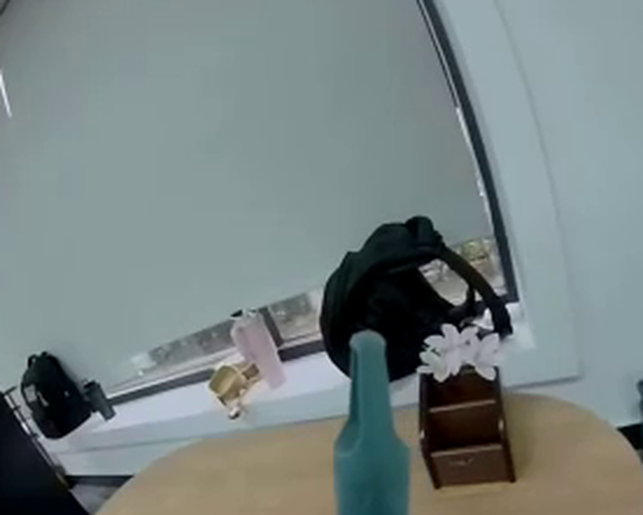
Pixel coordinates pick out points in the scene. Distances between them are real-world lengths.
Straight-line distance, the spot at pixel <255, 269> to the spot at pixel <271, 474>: 29.6 inches.
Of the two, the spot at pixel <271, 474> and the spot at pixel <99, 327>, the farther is the spot at pixel <99, 327>.
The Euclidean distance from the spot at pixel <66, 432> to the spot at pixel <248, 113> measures 76.3 inches.
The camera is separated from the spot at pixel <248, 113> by 42.6 inches.
